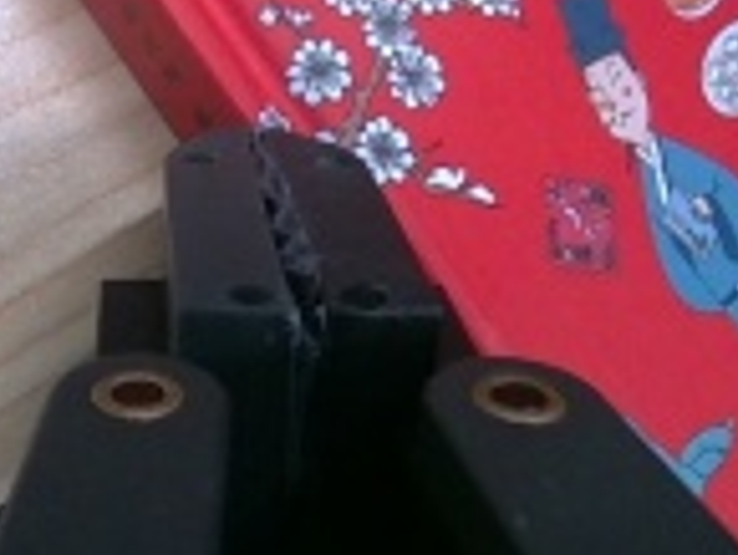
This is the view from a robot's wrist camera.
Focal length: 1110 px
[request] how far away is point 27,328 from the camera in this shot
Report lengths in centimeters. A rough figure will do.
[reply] Roughly 10 centimeters.
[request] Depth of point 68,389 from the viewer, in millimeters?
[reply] Roughly 68 millimeters.
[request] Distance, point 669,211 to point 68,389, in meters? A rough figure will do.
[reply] Roughly 0.08 meters.
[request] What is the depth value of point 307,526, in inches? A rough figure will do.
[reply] Roughly 3 inches.
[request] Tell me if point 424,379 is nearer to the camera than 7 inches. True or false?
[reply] True.
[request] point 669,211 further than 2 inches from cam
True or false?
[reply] True.
